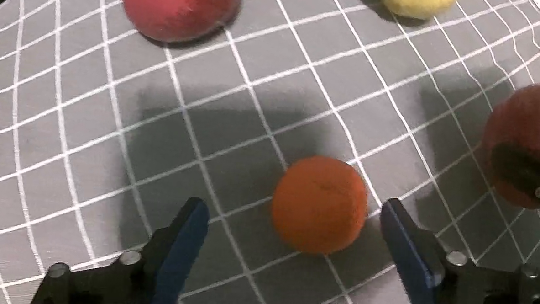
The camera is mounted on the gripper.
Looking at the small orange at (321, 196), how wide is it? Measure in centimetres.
Maybe 4.0 cm.
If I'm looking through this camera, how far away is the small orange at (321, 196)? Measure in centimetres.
Roughly 10.9 cm.
